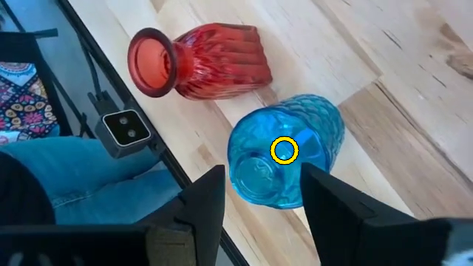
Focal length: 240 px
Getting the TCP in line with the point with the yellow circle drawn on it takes 12 mm to the right and 5 mm up.
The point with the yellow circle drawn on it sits 122 mm from the camera.
